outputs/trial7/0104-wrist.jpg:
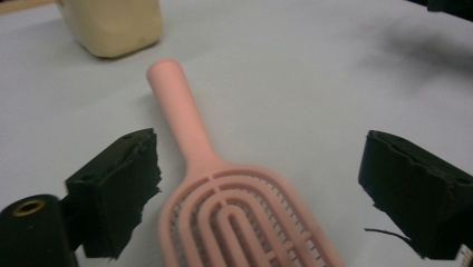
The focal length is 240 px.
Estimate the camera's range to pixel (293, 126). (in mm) ~212 mm
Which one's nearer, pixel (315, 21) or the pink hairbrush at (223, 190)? the pink hairbrush at (223, 190)
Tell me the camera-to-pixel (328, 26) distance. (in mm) ~344 mm
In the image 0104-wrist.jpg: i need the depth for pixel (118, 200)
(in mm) ~69 mm
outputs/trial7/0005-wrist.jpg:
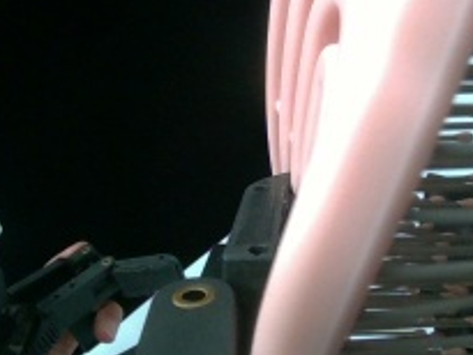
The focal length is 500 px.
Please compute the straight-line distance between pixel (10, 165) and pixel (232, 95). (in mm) ~428 mm
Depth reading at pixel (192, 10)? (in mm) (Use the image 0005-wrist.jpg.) ~976 mm
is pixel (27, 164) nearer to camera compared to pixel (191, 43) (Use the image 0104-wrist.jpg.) yep
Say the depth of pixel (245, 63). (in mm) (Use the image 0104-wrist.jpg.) ~269 mm
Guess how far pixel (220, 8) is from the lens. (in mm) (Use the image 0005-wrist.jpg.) ~989 mm
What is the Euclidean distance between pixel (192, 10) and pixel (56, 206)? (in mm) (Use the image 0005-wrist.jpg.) ~454 mm
